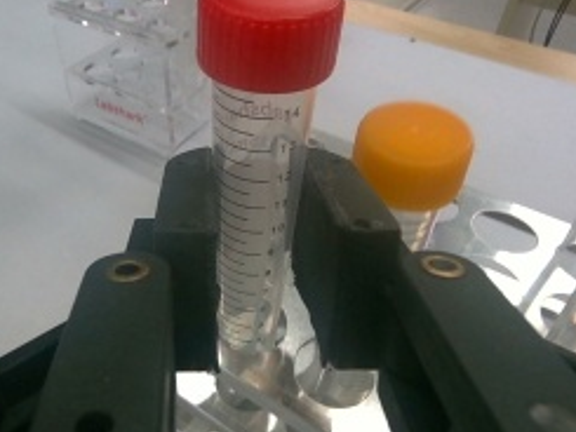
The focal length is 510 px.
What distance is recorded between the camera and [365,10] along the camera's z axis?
1.660ft

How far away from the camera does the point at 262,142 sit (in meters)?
0.072

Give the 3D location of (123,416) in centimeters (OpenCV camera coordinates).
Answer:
(-1.6, 1.9, 4.8)

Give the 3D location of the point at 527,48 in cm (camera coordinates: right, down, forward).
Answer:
(20.7, -14.7, 47.1)

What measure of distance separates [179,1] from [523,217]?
183 mm

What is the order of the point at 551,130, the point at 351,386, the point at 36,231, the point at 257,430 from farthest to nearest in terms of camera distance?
the point at 551,130, the point at 36,231, the point at 257,430, the point at 351,386

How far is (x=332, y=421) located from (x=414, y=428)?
4.6cm

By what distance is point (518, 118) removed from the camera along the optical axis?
0.347m

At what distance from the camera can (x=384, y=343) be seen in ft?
0.274

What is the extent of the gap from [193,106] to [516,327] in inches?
9.76

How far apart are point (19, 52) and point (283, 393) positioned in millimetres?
354

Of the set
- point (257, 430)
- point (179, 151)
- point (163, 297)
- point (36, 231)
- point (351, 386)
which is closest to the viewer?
point (163, 297)

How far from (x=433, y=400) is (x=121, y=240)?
0.641 ft

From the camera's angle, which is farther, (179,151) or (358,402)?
(179,151)

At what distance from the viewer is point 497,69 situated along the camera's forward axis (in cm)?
39.3

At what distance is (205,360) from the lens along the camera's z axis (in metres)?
0.079

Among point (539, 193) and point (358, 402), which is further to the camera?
point (539, 193)

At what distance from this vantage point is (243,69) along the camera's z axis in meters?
0.063

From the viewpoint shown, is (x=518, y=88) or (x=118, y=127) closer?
(x=118, y=127)

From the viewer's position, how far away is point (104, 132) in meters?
0.298

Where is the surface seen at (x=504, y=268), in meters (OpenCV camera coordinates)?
(0.059, 0.014, 0.152)

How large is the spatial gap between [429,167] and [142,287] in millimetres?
53

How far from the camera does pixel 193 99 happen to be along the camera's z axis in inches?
11.17
